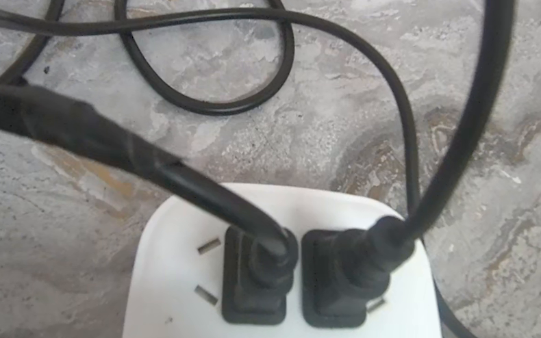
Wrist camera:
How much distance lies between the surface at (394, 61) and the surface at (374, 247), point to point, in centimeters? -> roughly 13.3 cm
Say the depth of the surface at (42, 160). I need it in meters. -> roughly 0.167 m
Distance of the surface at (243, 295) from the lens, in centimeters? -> roughly 11.7 cm
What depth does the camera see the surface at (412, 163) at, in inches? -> roughly 7.9 in
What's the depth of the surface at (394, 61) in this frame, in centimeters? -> roughly 21.8 cm
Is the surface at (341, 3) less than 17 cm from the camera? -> no
